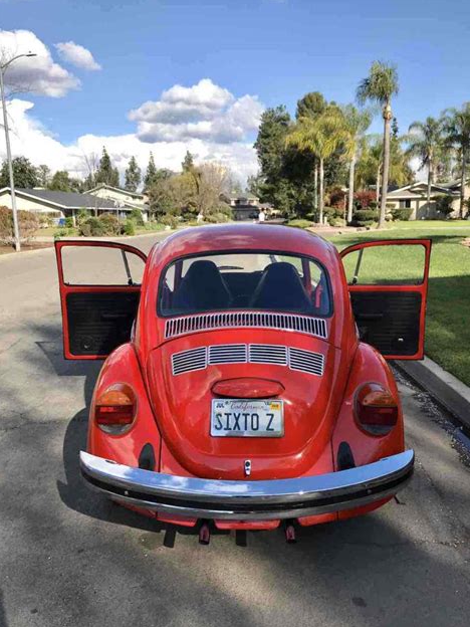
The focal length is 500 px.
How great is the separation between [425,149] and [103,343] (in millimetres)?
62216

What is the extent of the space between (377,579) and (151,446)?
4.38 feet

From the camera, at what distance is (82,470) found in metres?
2.67

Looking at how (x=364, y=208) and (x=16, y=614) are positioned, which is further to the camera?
(x=364, y=208)

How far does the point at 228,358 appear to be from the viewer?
2758mm

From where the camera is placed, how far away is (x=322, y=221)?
44767mm

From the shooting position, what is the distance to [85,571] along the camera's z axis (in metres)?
2.59

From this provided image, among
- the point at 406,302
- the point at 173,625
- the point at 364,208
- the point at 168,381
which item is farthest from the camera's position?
the point at 364,208

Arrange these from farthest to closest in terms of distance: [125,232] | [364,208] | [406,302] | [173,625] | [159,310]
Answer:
[364,208] → [125,232] → [406,302] → [159,310] → [173,625]

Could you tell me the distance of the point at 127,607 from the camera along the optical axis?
2358mm

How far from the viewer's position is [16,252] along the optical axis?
78.2ft

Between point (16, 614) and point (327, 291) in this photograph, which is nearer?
point (16, 614)

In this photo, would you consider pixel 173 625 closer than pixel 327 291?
Yes

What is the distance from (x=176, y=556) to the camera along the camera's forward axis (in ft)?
8.94

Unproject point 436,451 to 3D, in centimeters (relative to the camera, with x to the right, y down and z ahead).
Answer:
(155, 106, 383)

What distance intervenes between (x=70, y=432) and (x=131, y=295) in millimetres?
1292

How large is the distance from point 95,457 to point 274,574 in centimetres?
111

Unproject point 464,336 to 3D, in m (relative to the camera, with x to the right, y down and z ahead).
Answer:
(3.01, 0.30, 6.52)

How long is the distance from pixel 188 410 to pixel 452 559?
161 centimetres

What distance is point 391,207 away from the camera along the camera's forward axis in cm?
6423

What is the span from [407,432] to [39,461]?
295cm

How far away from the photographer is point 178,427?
8.60 ft

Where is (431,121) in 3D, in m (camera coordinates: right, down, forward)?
(22.43, -21.98, 56.89)
